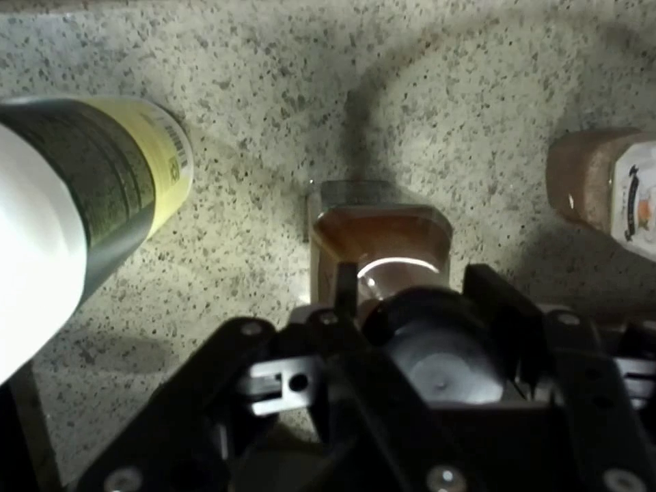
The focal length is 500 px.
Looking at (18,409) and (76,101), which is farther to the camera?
(18,409)

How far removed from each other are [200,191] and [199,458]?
267mm

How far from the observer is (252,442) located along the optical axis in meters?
0.119

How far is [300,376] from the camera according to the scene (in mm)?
118

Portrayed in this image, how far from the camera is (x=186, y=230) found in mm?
340

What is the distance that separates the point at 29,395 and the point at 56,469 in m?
0.068

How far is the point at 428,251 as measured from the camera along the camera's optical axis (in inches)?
7.77

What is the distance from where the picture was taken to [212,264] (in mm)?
348

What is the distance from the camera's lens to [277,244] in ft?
1.140

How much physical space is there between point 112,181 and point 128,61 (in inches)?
6.34

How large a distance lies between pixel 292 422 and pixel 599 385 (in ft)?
1.082

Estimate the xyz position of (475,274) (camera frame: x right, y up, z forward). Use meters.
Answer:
(0.048, -0.009, 0.162)

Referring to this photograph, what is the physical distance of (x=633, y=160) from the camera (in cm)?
25.5

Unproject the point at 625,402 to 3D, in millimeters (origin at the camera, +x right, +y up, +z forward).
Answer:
(52, -28, 89)

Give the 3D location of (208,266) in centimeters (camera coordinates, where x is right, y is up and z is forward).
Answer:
(-8.4, -1.4, 34.8)

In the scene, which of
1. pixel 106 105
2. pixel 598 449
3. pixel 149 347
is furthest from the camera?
pixel 149 347

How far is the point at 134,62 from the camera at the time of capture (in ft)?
1.006

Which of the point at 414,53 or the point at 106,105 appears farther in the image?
the point at 414,53

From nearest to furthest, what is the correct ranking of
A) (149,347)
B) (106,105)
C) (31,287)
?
(31,287) < (106,105) < (149,347)

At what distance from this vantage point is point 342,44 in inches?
12.29

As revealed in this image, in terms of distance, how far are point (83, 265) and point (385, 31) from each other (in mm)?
239

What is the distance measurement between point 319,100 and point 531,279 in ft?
0.661

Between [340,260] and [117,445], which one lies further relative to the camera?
[340,260]
